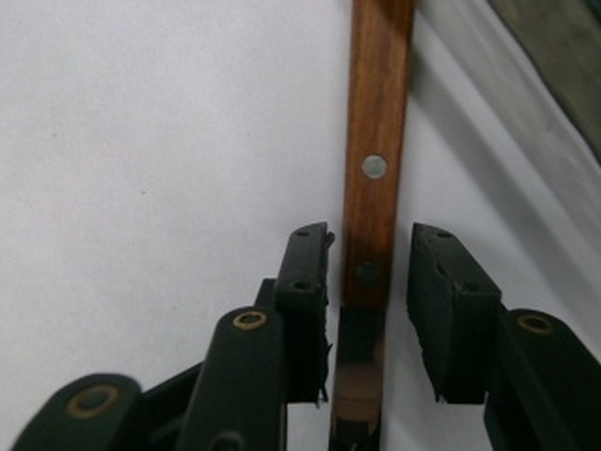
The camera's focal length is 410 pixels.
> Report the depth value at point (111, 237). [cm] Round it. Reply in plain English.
The camera sees point (111, 237) at a depth of 12 centimeters.
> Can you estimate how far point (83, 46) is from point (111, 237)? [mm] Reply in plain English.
The actual distance between point (111, 237) and point (83, 46) is close to 52 millimeters.
